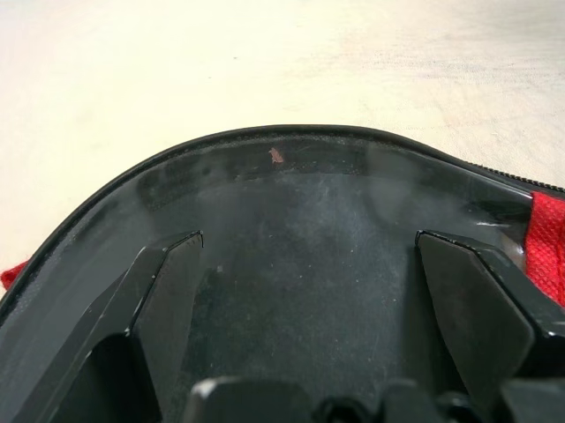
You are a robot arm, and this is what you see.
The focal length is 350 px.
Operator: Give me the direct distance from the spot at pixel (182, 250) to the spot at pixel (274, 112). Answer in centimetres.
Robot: about 9.9cm
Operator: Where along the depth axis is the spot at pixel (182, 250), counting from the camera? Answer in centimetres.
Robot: about 8.6cm
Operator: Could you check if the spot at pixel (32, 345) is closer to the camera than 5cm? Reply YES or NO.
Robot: NO
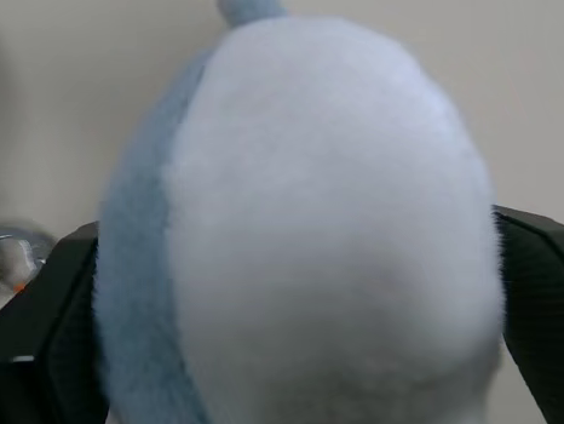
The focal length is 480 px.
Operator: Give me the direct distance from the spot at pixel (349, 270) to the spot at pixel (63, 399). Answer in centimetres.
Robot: about 4.1cm
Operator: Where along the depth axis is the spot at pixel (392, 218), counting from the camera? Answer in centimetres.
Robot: about 6.5cm
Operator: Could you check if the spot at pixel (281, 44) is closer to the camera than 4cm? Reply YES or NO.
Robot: NO
